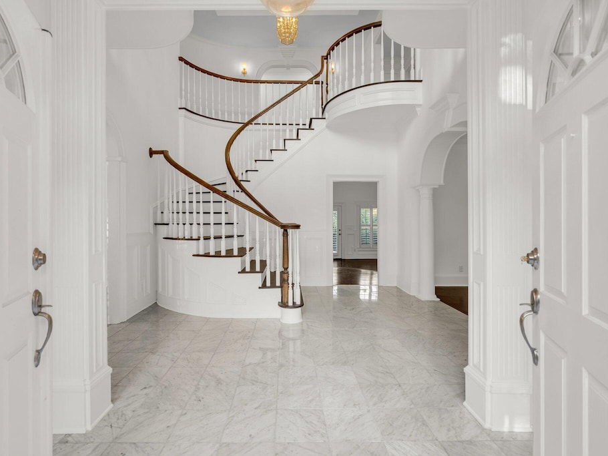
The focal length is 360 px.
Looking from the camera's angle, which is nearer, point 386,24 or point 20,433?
point 20,433

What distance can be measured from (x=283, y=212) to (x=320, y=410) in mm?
4479

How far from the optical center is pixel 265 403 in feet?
7.59

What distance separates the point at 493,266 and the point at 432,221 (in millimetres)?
3678

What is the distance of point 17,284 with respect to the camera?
113cm

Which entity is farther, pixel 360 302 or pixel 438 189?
pixel 438 189

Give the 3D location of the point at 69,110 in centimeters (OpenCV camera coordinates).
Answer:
(-136, -68, 199)

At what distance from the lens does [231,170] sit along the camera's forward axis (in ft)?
17.0

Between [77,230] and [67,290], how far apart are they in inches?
13.8

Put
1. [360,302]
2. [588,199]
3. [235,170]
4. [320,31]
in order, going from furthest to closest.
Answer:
[320,31] > [235,170] > [360,302] > [588,199]

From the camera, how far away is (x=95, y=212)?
206 centimetres

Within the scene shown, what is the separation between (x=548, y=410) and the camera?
1.23 metres

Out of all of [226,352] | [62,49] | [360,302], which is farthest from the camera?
[360,302]

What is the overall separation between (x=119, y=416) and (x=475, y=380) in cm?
217

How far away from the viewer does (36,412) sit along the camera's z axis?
123 centimetres

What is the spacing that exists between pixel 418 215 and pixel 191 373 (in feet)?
14.1

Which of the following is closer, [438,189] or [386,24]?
[386,24]

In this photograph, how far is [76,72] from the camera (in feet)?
6.57

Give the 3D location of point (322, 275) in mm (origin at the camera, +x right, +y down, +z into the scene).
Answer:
(333, 866, 6493)

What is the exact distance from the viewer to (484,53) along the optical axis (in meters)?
2.12

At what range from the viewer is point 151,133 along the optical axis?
5.06 m

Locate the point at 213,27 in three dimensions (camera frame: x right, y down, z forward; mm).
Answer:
(-1960, -4321, 7568)

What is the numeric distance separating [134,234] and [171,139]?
7.60ft
